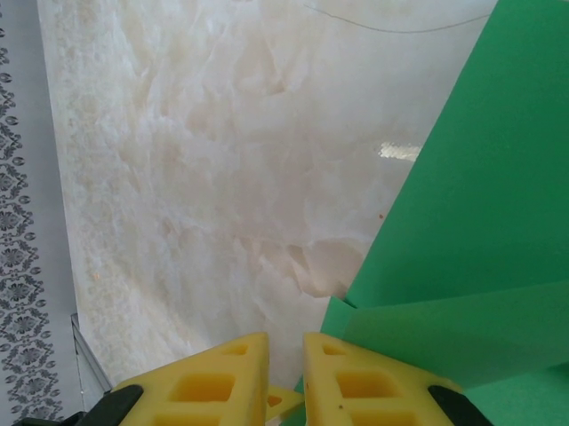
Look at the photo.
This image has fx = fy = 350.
distance the paper seen at (480, 177) and the spot at (444, 366)
A) 2.4 cm
B) 1.2 cm
C) 4.8 cm
C

distance the spot at (455, 240) and the spot at (382, 138)
A) 1.1 cm
B) 2.0 cm
C) 3.9 cm
D) 7.3 cm
C

distance the spot at (84, 259) and the spot at (44, 314)
A) 20.8 cm
B) 12.9 cm
A

distance the spot at (11, 239) and the spot at (119, 214)
A) 7.1 cm
B) 12.0 cm
C) 34.2 cm
D) 20.2 cm
C

